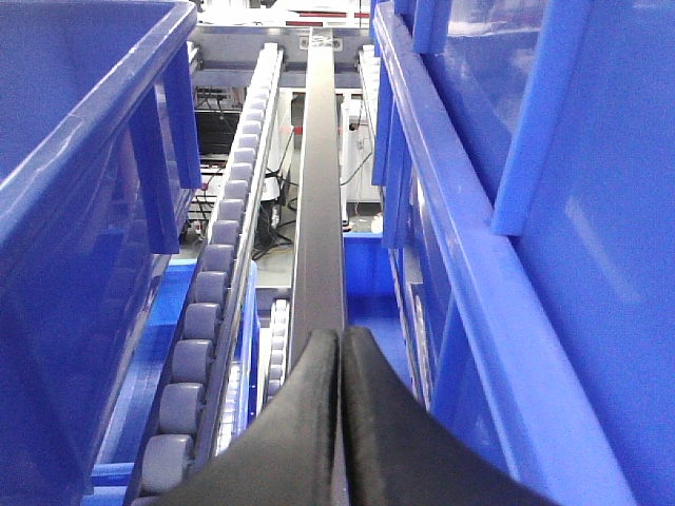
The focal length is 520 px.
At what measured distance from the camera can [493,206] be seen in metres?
0.20

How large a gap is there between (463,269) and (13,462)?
0.18 meters

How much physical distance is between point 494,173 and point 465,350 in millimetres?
71

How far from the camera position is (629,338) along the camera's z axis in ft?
0.36

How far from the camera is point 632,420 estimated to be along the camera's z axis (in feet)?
0.35

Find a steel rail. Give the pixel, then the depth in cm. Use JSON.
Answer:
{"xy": [316, 211], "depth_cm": 45.8}

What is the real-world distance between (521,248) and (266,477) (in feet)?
0.41

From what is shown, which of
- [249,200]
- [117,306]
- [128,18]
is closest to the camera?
[117,306]

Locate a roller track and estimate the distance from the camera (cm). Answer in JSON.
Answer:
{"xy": [200, 306], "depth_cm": 38.0}

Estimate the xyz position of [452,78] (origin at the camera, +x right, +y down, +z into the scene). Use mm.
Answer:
(61, -83, 276)

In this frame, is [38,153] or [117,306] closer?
[38,153]

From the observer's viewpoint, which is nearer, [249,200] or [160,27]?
[160,27]

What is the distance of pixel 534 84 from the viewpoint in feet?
0.46

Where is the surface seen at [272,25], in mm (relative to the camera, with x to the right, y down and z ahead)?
(-114, -374, 931)

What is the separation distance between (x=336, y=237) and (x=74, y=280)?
0.22m

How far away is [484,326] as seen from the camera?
0.14 m

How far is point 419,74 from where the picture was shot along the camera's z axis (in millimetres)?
308

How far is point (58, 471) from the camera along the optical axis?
0.24 metres

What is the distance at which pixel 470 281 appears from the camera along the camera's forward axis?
151mm
